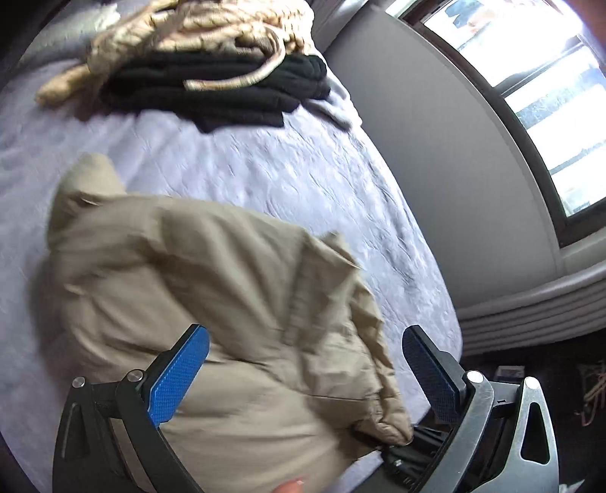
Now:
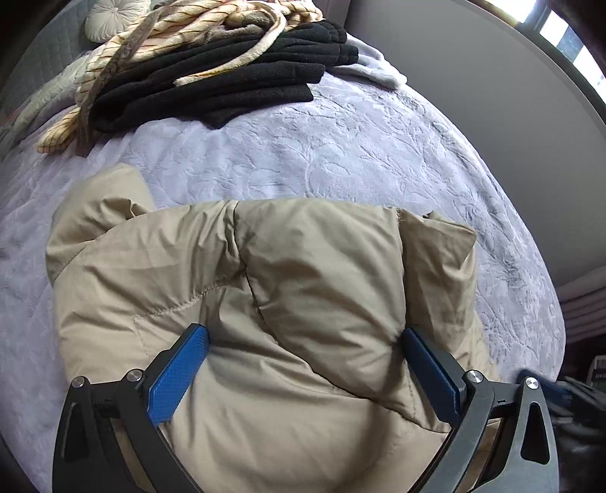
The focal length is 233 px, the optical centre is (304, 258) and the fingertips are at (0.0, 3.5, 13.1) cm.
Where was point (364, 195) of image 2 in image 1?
[306, 210]
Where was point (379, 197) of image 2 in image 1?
[315, 213]
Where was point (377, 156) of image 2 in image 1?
[320, 184]
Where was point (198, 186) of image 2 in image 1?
[190, 180]
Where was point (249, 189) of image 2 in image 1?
[227, 192]
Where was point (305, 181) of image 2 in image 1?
[267, 193]
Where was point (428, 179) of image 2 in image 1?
[354, 206]
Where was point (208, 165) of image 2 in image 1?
[199, 165]
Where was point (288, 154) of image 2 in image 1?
[258, 170]
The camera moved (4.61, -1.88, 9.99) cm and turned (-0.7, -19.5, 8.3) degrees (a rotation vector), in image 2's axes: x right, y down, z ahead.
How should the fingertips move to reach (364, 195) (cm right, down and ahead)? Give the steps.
Match in image 1: (306, 210)
Lens distortion: too large to triangulate
Depth ≈ 23.9 cm
Right of the camera ≈ 6.5 cm
Down from the camera ≈ -6.8 cm
From the fingertips = (right, down, depth) - fingertips = (6.5, -6.8, 23.9) - (0.0, 3.5, 13.1) = (6.5, -10.3, 10.8) cm
Is that point where the fingertips would close? no
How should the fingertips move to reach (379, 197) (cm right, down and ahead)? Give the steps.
Match in image 1: (315, 213)
Lens distortion: too large to triangulate
Depth ≈ 24.1 cm
Right of the camera ≈ 8.2 cm
Down from the camera ≈ -6.6 cm
From the fingertips = (right, down, depth) - fingertips = (8.2, -6.6, 24.1) - (0.0, 3.5, 13.1) = (8.2, -10.1, 11.0) cm
Is that point where the fingertips would close? no
